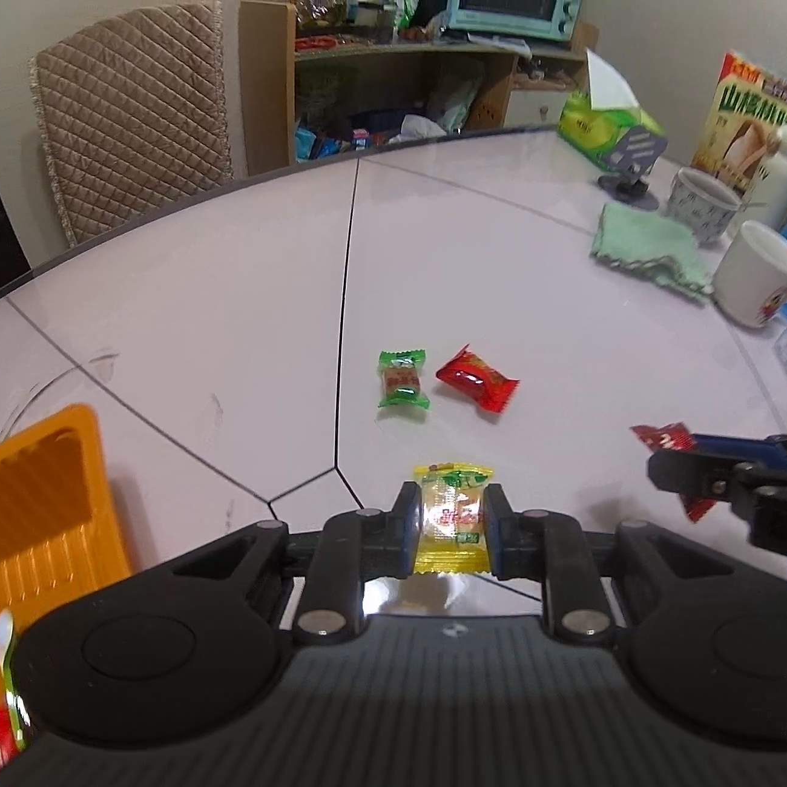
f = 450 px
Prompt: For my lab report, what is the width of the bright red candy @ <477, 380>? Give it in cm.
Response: 2.5 centimetres

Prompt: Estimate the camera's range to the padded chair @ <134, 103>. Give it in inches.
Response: 24.3 inches

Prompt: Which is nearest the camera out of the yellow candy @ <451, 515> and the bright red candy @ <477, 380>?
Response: The yellow candy

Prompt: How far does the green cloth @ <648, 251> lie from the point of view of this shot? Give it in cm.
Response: 40.0 centimetres

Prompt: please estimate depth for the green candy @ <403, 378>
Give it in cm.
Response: 27.6 centimetres

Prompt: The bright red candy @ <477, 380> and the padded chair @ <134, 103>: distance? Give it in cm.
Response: 95.1 centimetres

